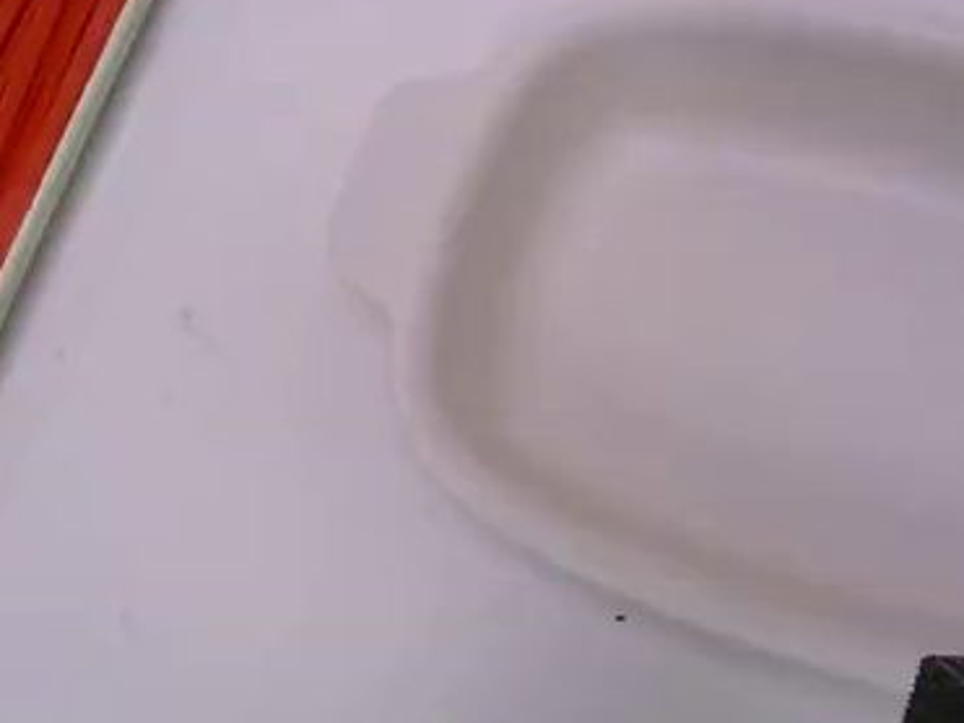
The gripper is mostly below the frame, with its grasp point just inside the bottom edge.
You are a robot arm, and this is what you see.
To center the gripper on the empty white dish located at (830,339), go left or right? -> Right.
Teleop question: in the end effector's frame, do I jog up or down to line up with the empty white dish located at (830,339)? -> Down.
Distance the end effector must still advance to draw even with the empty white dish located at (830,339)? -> 0.161 metres.
